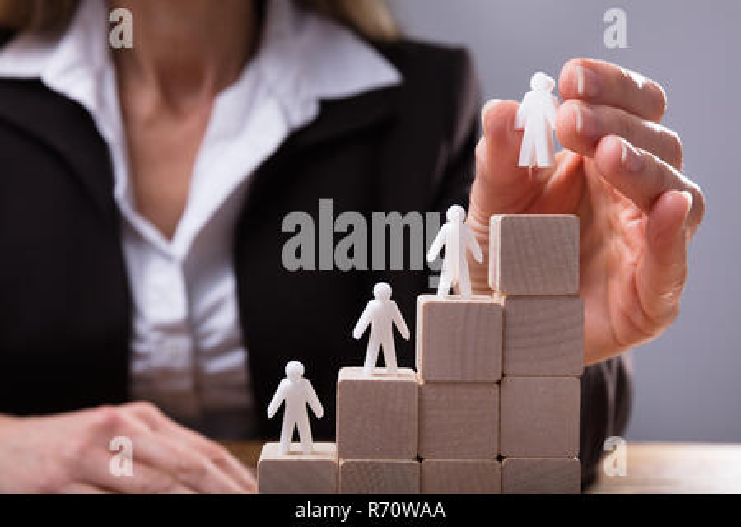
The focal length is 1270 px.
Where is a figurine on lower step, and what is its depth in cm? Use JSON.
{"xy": [381, 328], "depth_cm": 48.1}
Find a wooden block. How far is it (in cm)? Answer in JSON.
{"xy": [534, 254], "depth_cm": 46.0}
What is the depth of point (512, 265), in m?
0.460
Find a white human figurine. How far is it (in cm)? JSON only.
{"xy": [537, 122], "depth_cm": 47.7}
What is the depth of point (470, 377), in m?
0.455
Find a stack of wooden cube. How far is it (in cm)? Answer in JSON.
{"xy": [466, 386], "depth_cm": 45.6}
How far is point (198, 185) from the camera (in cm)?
71.7
